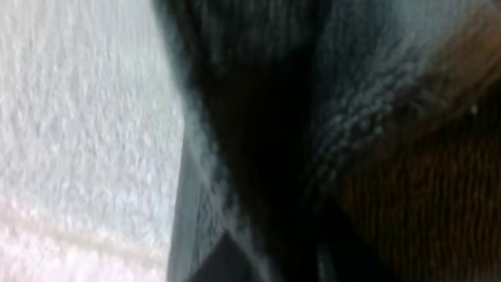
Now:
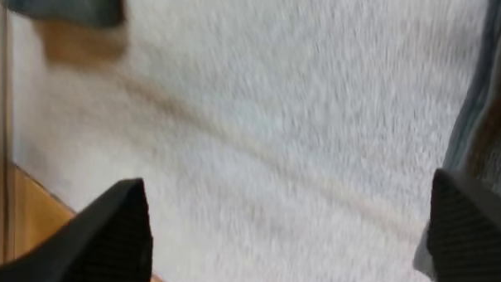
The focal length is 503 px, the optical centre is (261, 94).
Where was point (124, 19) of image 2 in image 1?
out of view
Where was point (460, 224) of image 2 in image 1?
on the gripper
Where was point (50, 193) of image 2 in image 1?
out of view
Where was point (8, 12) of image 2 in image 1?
out of view
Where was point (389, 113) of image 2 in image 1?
[100, 114]
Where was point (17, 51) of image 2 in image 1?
out of view
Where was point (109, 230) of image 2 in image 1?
on the gripper
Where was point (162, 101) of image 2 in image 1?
out of view
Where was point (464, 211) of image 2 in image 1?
on the gripper
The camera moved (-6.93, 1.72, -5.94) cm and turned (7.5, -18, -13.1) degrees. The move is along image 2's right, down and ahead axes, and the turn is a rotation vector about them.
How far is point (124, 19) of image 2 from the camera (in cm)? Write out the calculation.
In image 1: out of view, so can't triangulate
Estimated depth ≈ 39.5 cm
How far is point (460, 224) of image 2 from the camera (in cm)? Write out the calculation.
In image 1: it moves with the camera, so can't triangulate
Estimated depth ≈ 9.8 cm
